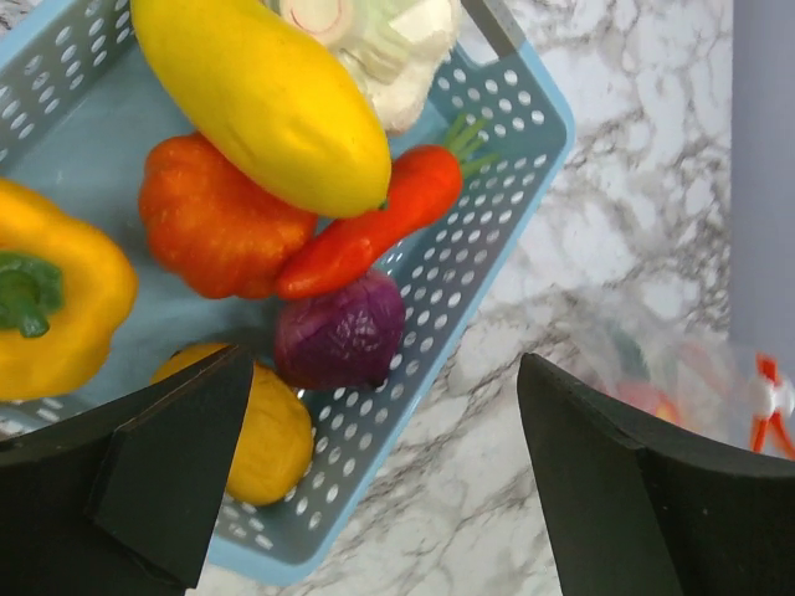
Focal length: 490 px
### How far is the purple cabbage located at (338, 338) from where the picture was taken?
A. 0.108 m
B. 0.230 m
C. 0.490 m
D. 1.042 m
B.

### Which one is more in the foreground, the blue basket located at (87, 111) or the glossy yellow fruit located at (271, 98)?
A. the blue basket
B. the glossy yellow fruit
B.

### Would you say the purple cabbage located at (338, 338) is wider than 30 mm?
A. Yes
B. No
A.

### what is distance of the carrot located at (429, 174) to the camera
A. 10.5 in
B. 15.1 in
A.

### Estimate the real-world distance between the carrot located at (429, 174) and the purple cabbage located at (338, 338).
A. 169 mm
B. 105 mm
B.

